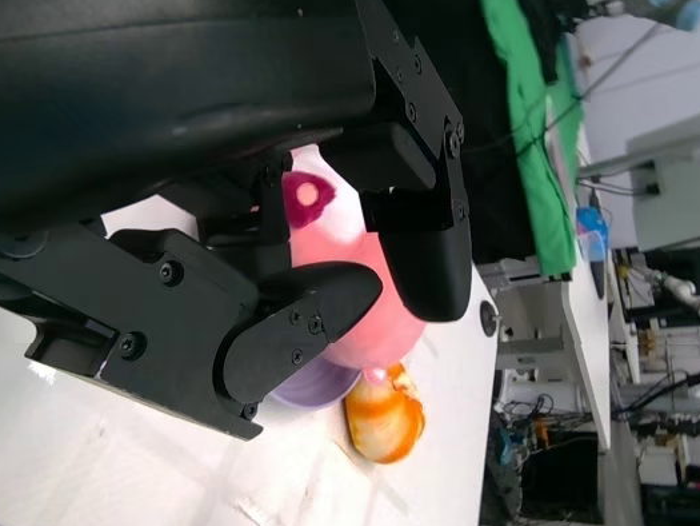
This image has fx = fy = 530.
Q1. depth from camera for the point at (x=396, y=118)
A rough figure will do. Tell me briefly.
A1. The range from the camera to the point at (x=396, y=118) is 12 centimeters.

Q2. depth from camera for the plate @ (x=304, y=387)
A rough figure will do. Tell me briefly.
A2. The range from the camera to the plate @ (x=304, y=387) is 41 centimeters.

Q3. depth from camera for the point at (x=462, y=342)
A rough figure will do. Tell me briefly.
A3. The range from the camera to the point at (x=462, y=342) is 73 centimeters.

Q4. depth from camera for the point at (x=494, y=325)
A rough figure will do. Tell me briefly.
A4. The range from the camera to the point at (x=494, y=325) is 85 centimeters.

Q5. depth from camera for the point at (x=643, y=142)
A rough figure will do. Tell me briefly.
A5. The range from the camera to the point at (x=643, y=142) is 148 centimeters.

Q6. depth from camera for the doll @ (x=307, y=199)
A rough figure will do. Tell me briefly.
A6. The range from the camera to the doll @ (x=307, y=199) is 34 centimeters.

